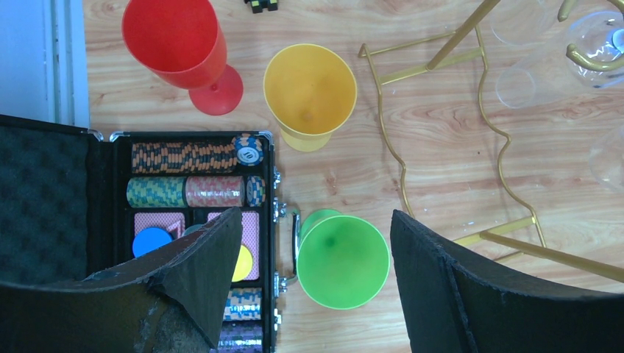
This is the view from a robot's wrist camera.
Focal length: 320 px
Prompt: please estimate depth for the green cup
Response: 356 millimetres

Prompt: Identify whether the red goblet is left or right of the gripper in the image.
Response: Left

Prompt: How far in the gripper's pointing direction does the red goblet lie beyond the fingertips?
Response: 238 millimetres

Prompt: Quick one: lateral offset from the jaws to the green cup?
Response: 29 millimetres right

